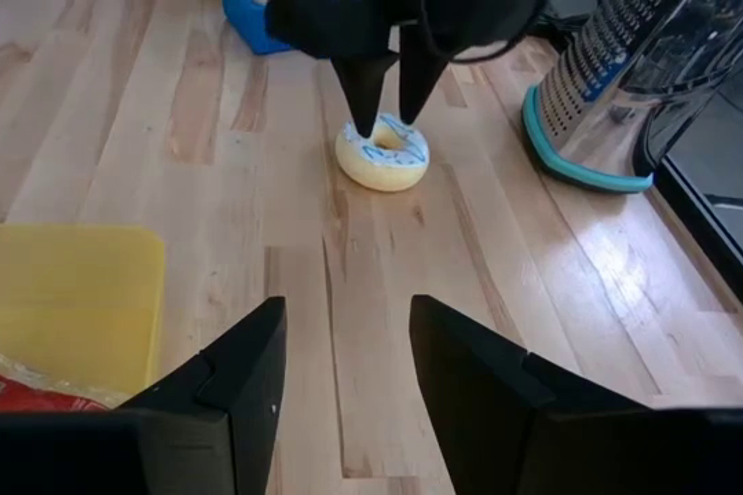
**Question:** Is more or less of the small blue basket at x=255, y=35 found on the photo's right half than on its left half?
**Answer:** less

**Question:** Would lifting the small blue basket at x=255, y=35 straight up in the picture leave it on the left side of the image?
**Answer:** yes

